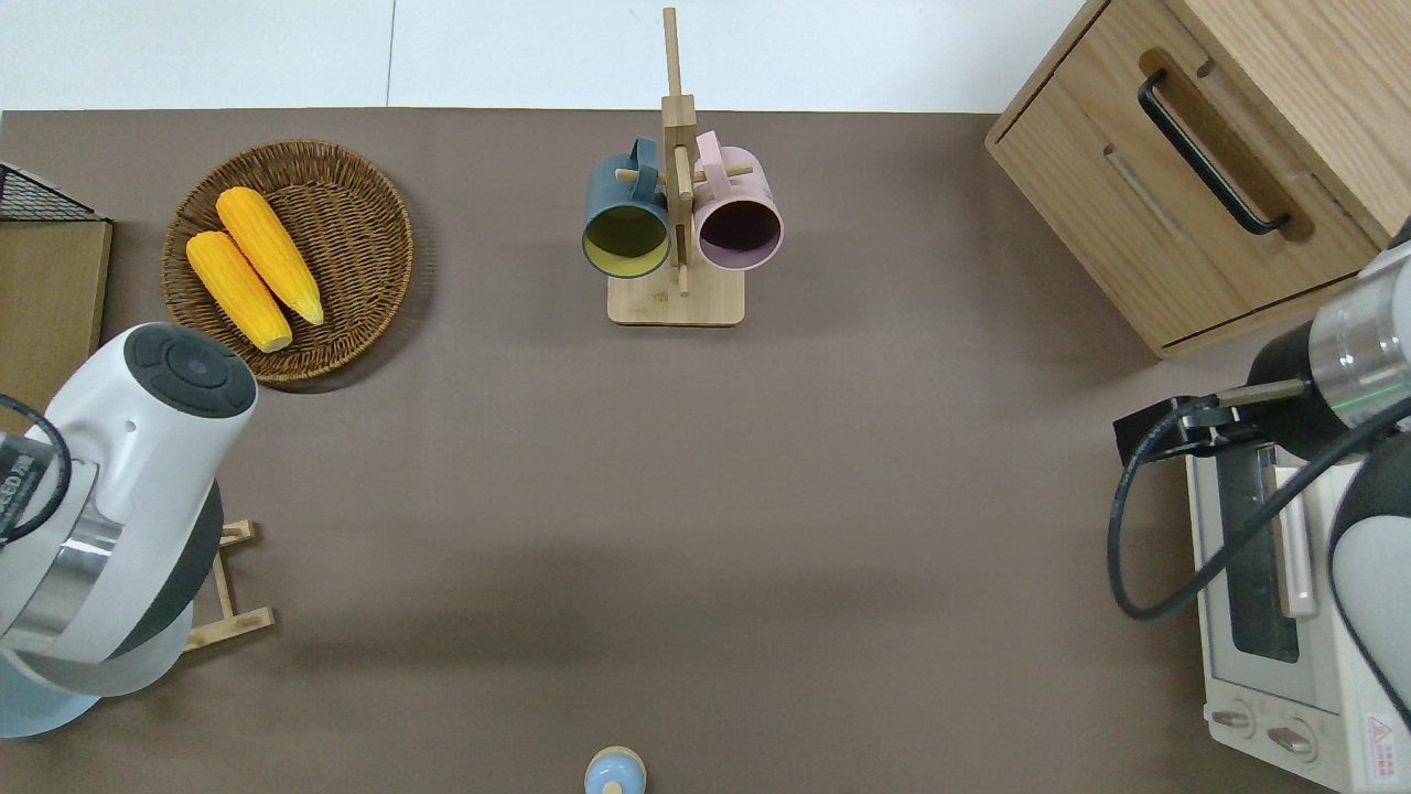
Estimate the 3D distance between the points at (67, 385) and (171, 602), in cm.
13.4
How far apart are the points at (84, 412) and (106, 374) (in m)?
0.028
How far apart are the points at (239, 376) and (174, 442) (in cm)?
5.5
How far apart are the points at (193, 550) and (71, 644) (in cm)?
6.4
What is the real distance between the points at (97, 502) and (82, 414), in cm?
5.9
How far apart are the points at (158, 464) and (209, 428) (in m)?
0.030
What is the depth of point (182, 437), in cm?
40.5
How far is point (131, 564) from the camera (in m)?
0.380
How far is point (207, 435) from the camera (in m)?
0.415
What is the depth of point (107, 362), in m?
0.399
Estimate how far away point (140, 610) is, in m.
0.383
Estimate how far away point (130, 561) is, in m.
0.380
